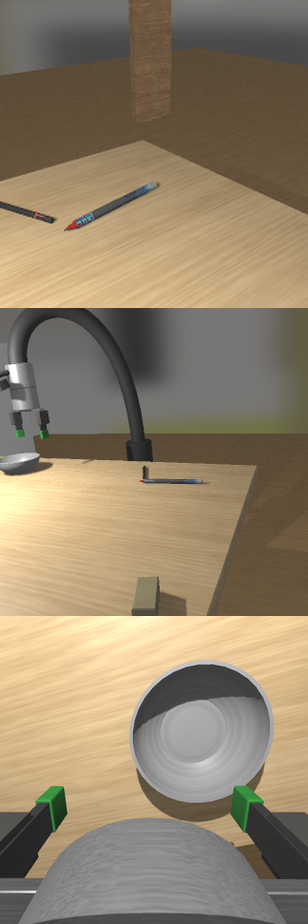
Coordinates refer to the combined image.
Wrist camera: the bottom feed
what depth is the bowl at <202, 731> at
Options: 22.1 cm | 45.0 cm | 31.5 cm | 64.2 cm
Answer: 22.1 cm
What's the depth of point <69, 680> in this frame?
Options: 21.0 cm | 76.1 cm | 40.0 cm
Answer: 21.0 cm
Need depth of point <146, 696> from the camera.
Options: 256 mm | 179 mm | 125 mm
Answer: 179 mm
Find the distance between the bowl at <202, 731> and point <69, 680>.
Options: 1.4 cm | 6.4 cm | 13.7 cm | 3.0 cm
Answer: 13.7 cm
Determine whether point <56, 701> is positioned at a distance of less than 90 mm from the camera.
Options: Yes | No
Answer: No
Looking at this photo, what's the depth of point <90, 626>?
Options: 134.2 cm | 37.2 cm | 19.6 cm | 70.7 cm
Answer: 19.6 cm
